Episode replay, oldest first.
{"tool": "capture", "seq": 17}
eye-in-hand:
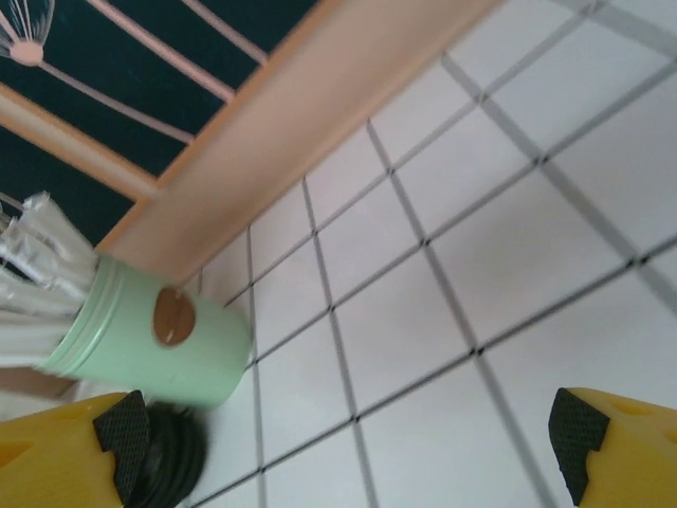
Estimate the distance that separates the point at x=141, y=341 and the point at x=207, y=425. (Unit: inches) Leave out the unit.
4.5
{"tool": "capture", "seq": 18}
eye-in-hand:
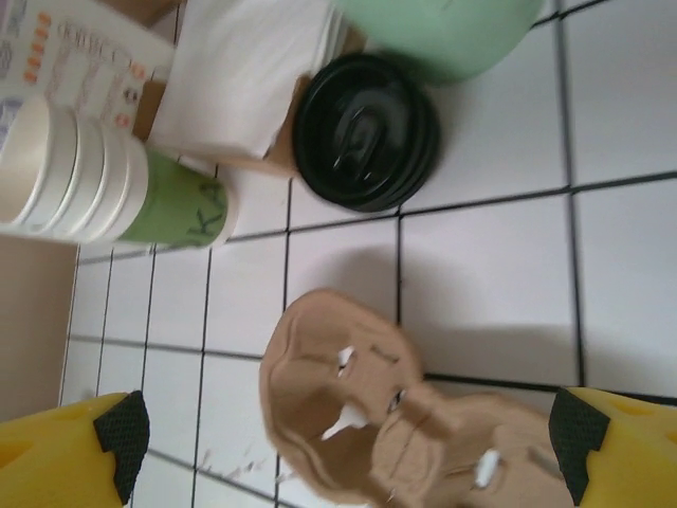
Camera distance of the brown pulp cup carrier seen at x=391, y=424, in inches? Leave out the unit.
8.2
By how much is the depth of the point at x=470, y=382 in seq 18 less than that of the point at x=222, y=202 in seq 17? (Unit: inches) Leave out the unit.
12.6
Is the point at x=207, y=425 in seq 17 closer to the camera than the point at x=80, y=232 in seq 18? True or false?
False.
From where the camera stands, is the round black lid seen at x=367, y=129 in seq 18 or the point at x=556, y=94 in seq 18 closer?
point at x=556, y=94 in seq 18
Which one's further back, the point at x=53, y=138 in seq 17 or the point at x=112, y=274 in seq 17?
point at x=53, y=138 in seq 17
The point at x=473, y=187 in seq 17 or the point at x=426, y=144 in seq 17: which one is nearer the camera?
point at x=473, y=187 in seq 17
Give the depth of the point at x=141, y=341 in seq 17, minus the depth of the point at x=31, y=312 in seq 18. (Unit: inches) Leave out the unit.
-8.4
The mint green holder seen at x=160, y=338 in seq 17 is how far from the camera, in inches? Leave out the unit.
14.4
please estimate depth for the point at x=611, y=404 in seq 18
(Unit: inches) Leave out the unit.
3.1
